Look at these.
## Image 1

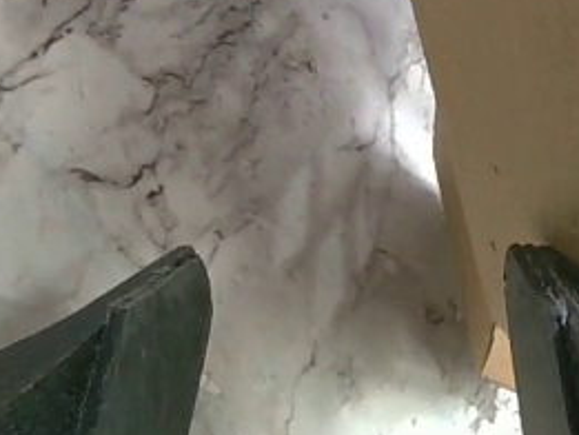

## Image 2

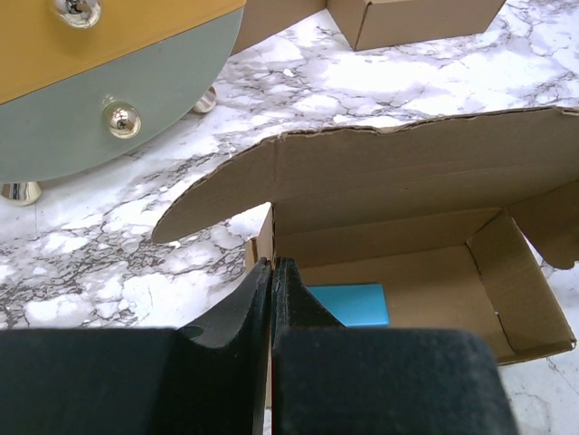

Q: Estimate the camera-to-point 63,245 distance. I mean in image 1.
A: 8.5 inches
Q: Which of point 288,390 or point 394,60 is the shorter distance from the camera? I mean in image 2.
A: Point 288,390
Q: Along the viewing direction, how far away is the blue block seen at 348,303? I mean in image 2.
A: 9.4 inches
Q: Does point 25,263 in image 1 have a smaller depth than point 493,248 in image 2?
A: Yes
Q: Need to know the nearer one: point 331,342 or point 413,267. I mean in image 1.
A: Point 331,342
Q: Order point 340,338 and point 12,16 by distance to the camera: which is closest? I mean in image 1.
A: Point 12,16
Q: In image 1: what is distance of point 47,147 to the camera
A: 8.7 inches
